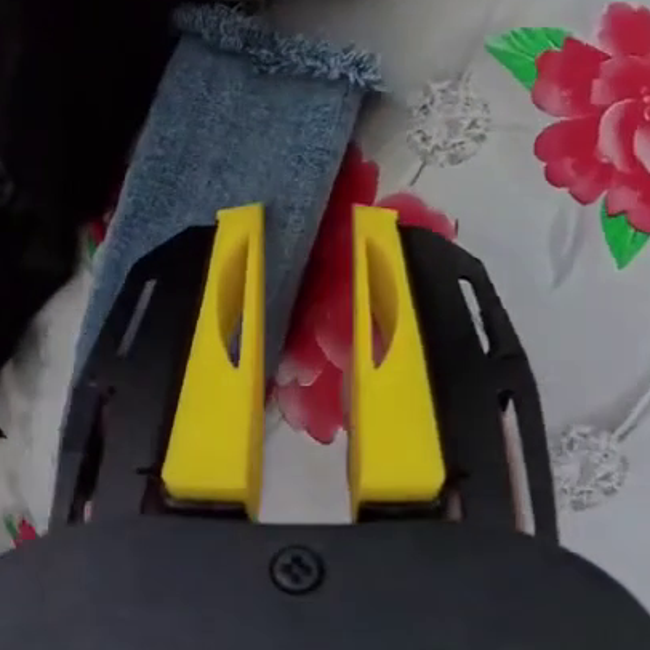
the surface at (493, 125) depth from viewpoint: 144 millimeters
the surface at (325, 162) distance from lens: 159 millimeters
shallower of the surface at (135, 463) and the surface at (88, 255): the surface at (135, 463)
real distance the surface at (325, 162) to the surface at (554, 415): 124 millimeters
